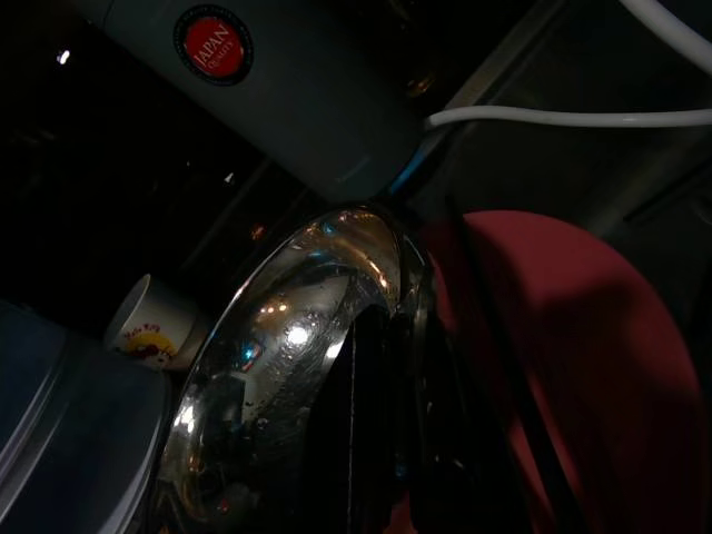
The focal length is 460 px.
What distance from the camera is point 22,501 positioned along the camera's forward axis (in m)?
0.292

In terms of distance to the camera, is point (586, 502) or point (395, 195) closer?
point (586, 502)

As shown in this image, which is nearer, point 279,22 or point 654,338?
point 654,338

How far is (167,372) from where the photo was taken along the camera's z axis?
431 mm

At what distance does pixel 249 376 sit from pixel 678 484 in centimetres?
15.9

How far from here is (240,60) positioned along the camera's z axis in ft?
0.916

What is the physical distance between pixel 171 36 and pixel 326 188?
14.3cm

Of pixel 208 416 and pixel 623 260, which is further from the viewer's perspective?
pixel 208 416

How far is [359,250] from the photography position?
0.545 feet

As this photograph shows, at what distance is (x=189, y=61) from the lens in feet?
0.900

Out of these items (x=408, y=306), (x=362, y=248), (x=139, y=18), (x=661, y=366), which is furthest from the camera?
(x=139, y=18)

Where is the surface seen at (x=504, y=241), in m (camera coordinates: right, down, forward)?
(0.063, -0.010, 0.197)

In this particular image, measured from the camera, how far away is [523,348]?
16.2 cm

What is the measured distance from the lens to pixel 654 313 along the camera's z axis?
136mm

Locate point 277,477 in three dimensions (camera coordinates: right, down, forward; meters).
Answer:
(-0.032, 0.082, 0.173)

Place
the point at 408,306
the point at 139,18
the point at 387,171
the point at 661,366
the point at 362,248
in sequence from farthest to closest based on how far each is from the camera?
1. the point at 387,171
2. the point at 139,18
3. the point at 362,248
4. the point at 661,366
5. the point at 408,306

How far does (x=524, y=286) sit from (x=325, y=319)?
0.268ft

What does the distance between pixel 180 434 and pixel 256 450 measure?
0.042 m

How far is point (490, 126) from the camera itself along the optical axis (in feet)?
1.226

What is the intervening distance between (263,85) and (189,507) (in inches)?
9.50

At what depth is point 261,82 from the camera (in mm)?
290

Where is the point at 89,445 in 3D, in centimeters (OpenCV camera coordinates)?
(-21.3, 14.2, 35.1)

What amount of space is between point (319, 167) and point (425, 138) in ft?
0.332
